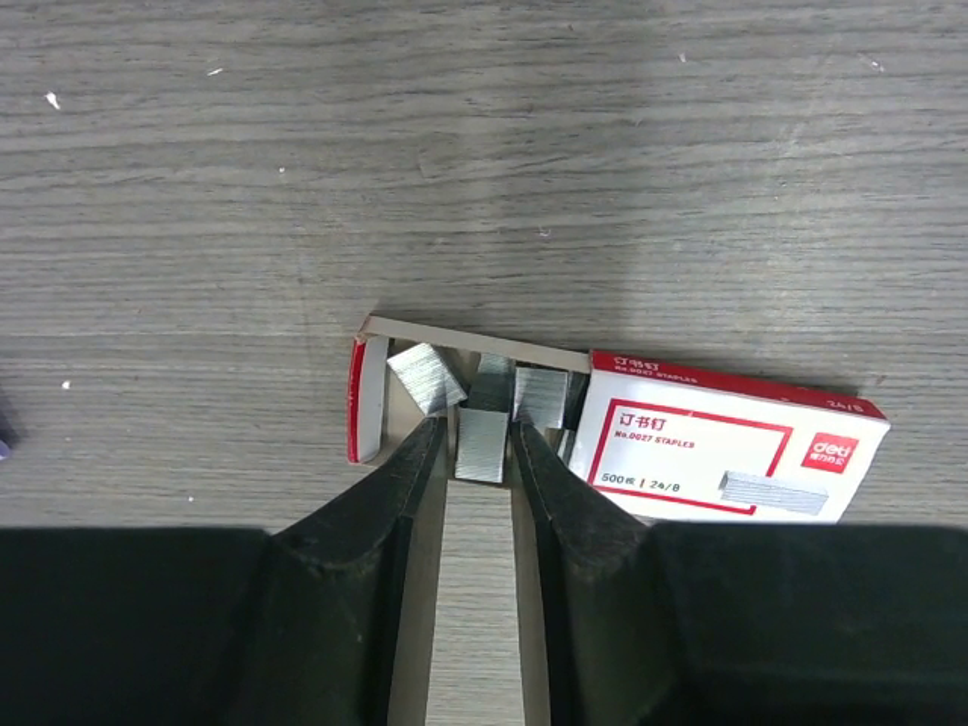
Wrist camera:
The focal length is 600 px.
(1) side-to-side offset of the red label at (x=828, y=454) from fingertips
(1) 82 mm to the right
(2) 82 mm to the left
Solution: 1
